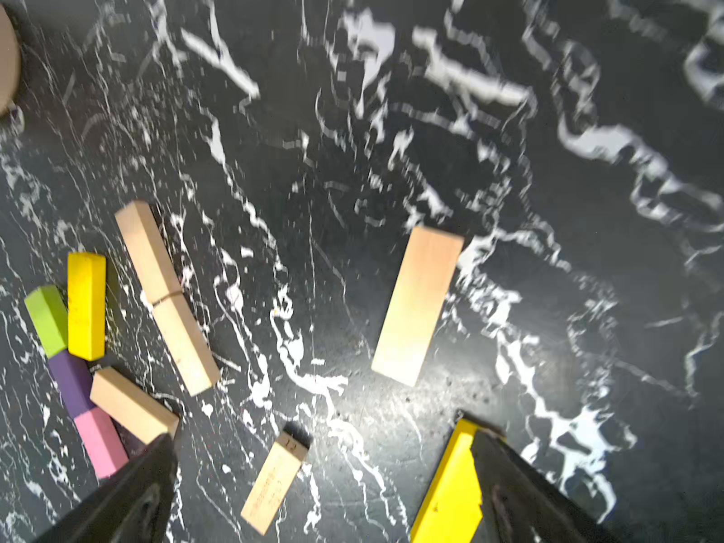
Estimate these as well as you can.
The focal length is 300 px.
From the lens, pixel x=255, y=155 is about 21.6 centimeters away.
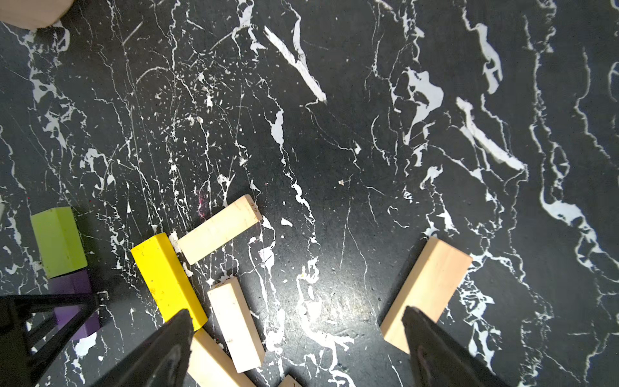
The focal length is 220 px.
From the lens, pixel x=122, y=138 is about 21.2 centimeters away.
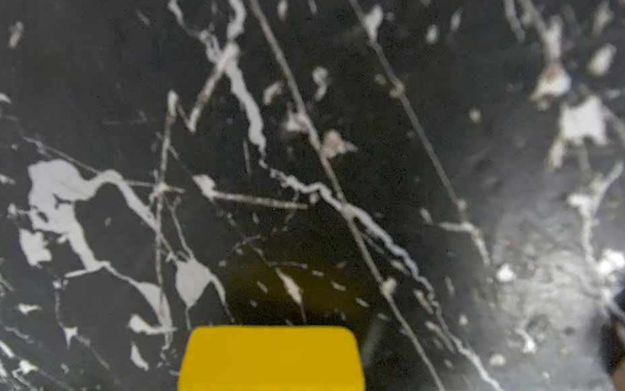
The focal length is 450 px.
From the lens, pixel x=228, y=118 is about 7.4 centimeters away.
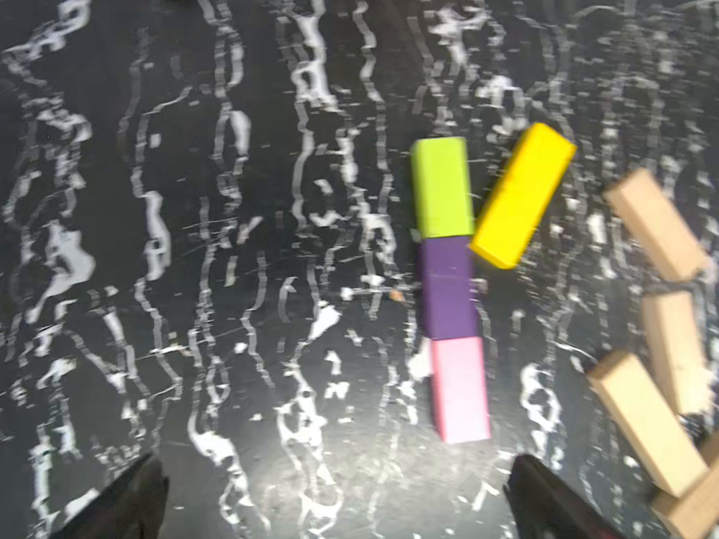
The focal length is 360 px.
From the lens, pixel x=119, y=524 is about 7.3 centimeters away.
